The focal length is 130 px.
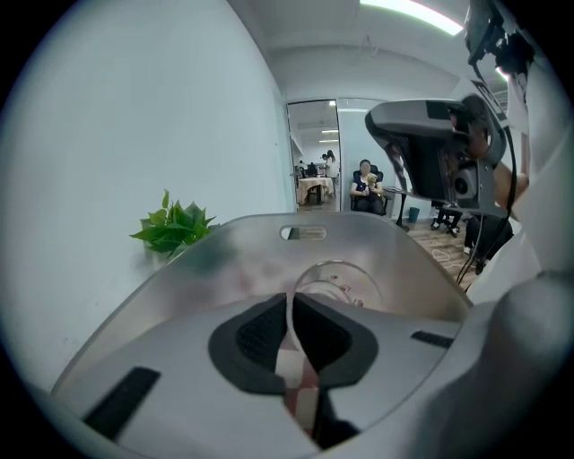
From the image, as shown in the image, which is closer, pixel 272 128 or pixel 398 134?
pixel 398 134

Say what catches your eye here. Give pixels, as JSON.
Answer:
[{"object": "clear cup", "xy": [345, 280]}, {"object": "grey translucent basket", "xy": [234, 261]}]

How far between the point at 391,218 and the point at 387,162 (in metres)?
1.09

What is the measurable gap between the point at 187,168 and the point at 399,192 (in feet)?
7.95

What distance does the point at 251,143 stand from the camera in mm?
832

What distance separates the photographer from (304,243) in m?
0.24

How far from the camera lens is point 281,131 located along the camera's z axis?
164.9 centimetres

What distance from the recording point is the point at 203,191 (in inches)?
17.70

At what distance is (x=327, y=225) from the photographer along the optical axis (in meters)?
0.22

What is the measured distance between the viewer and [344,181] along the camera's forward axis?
2261mm

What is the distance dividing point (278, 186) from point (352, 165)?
5.040 ft

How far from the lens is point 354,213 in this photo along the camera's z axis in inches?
7.77

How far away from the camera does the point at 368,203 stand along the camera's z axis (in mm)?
1790

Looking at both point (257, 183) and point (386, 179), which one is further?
point (386, 179)

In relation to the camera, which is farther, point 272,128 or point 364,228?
point 272,128

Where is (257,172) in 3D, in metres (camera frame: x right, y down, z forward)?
(-0.215, -0.422, 0.955)

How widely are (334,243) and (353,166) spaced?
247.6cm

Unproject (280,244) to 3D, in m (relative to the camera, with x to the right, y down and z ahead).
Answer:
(-0.012, 0.029, 0.248)
